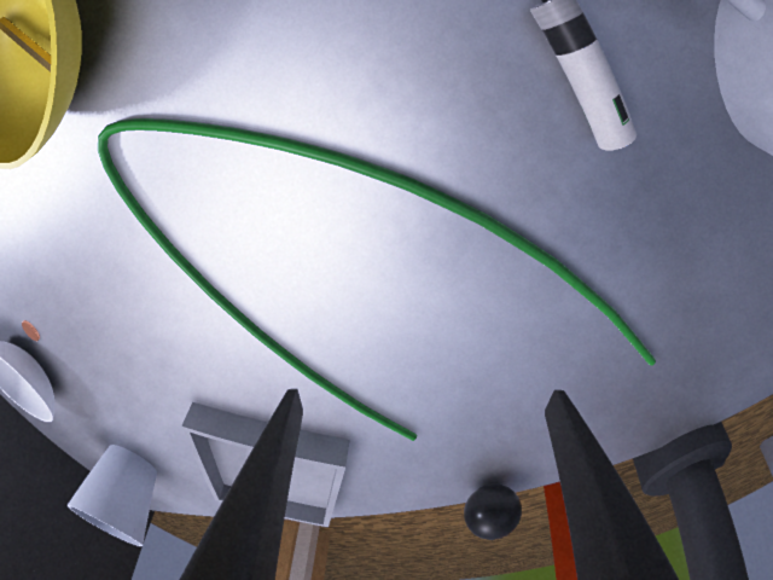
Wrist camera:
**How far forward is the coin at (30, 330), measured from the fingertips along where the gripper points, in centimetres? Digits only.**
6.6

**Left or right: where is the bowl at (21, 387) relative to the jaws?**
left

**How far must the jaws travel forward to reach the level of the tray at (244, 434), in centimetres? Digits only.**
4.9

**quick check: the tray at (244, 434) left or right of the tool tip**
left

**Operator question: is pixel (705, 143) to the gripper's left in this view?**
No

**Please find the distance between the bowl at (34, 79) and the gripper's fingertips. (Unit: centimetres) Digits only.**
20.4

